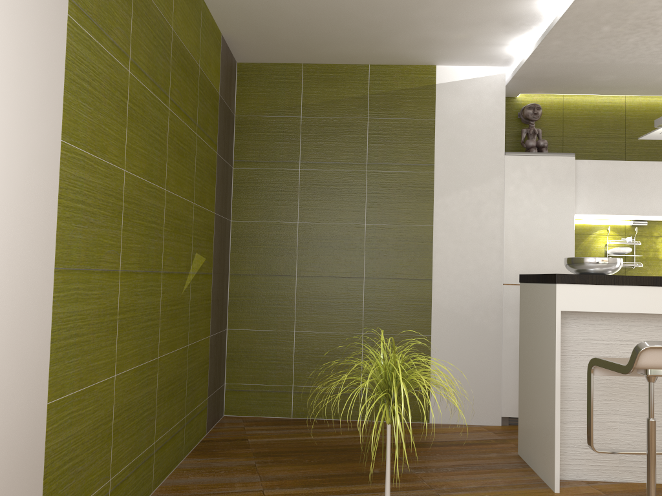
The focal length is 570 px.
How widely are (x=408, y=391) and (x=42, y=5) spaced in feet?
5.63

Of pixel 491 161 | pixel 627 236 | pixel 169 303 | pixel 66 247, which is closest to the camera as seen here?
pixel 66 247

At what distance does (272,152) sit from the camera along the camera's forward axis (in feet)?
14.7

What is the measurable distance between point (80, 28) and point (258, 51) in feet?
8.06

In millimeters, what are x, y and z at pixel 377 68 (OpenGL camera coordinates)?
(366, 1406, -4477)

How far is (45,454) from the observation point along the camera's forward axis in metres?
1.80

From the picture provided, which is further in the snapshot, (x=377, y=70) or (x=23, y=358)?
(x=377, y=70)

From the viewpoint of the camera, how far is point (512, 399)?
431 centimetres

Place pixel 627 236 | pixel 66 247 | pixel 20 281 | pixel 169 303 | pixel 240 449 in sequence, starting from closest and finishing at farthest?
pixel 20 281
pixel 66 247
pixel 169 303
pixel 240 449
pixel 627 236

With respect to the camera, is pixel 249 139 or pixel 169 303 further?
pixel 249 139

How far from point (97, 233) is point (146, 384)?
0.89 m

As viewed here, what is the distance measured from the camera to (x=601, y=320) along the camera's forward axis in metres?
3.20

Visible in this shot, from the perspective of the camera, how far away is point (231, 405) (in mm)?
4380

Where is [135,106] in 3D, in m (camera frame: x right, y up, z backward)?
(-0.84, 0.61, -2.46)

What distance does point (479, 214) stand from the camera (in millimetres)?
4395

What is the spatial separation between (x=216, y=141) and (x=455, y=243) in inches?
75.9

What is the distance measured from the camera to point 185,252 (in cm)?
325

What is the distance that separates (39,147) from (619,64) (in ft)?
12.9

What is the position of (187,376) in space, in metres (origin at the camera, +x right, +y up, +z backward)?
(-0.84, -0.75, -3.35)

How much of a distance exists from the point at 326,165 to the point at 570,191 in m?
1.88

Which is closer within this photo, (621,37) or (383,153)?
(621,37)

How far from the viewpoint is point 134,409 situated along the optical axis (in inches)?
99.7

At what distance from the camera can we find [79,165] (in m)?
1.97
